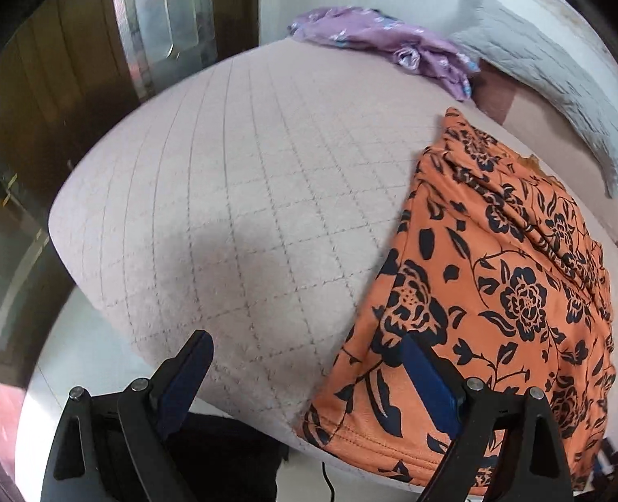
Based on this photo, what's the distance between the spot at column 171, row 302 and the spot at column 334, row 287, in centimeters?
The distance is about 11.8 centimeters.
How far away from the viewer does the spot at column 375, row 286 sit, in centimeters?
It's about 16.4 centimeters away.
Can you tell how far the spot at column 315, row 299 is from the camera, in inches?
Somewhere near 6.5 inches.
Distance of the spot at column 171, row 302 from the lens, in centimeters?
15.7 centimeters or so.
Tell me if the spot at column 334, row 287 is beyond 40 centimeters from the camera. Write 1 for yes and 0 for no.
0
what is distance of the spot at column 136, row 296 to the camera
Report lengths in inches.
About 6.1 inches.
